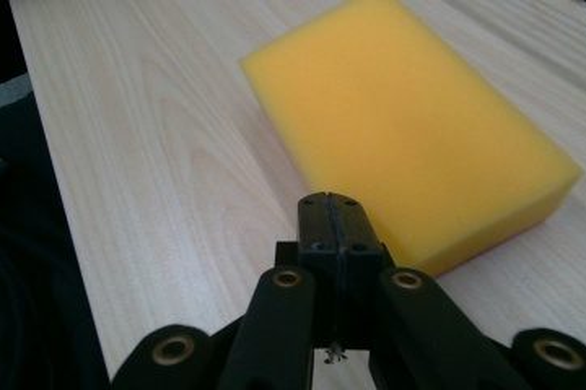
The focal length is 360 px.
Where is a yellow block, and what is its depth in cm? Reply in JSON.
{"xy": [407, 138], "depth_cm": 11.6}
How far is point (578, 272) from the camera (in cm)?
11.4
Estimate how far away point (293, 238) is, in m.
0.141
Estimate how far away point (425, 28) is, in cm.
13.5
